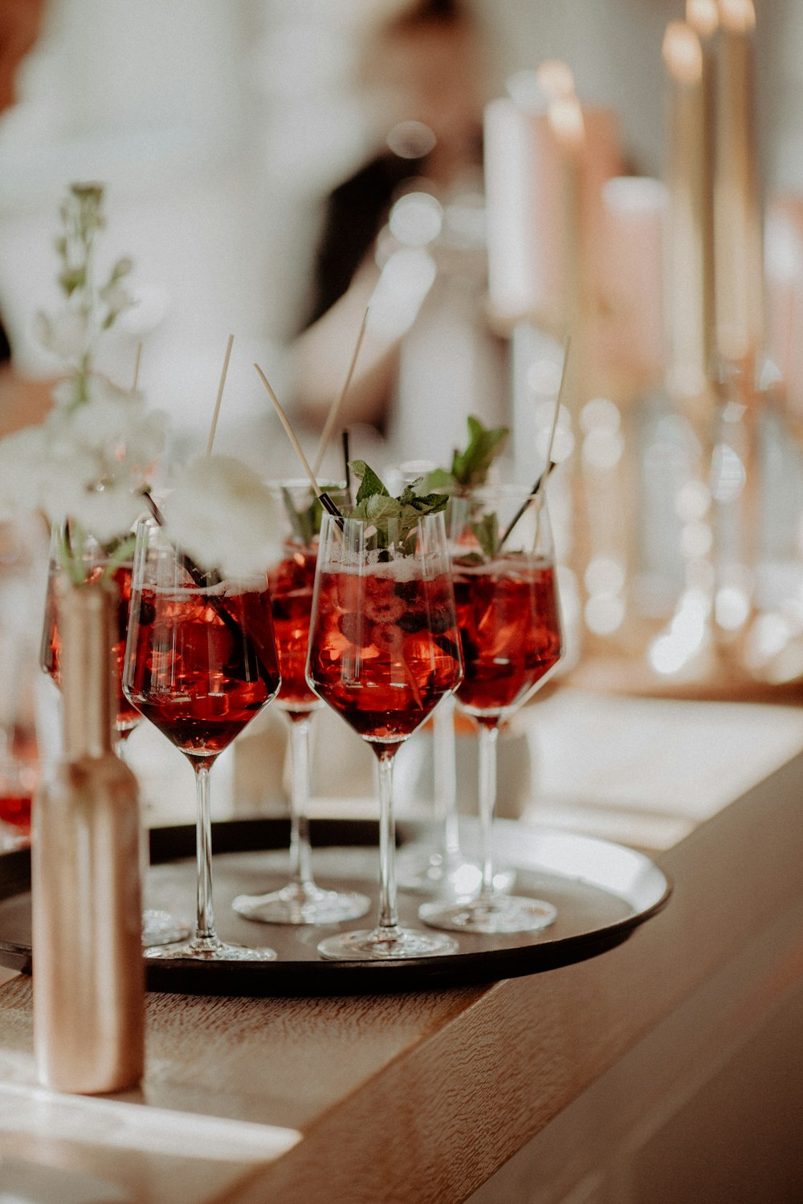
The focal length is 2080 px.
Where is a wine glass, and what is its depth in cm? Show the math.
Pixel: (383, 677)
Edge pixels: (383, 522), (383, 958)
Span in the image = 958 - 522 = 436 px
True span ~ 20.5 cm
Depth = focal length * true span / span in the image = 2080 * 20.5 / 436 = 97.8 cm
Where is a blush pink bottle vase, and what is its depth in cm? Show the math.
Pixel: (89, 876)
Edge pixels: (86, 584), (89, 1093)
Span in the image = sqrt((89 - 86)**2 + (1093 - 584)**2) = 509 px
True span ~ 20.3 cm
Depth = focal length * true span / span in the image = 2080 * 20.3 / 509 = 83.0 cm
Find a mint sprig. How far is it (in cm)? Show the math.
Pixel: (392, 508)
Edge pixels: (358, 490), (437, 513)
Span in the image = sqrt((437 - 358)**2 + (513 - 490)**2) = 82 px
True span ~ 3.8 cm
Depth = focal length * true span / span in the image = 2080 * 3.8 / 82 = 96.4 cm
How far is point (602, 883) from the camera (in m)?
1.111
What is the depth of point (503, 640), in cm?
108.6
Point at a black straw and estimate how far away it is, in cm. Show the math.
Pixel: (527, 501)
Edge pixels: (499, 547), (554, 460)
Span in the image = sqrt((554 - 499)**2 + (547 - 460)**2) = 103 px
True span ~ 5.4 cm
Depth = focal length * true span / span in the image = 2080 * 5.4 / 103 = 109.0 cm
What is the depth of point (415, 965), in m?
0.932
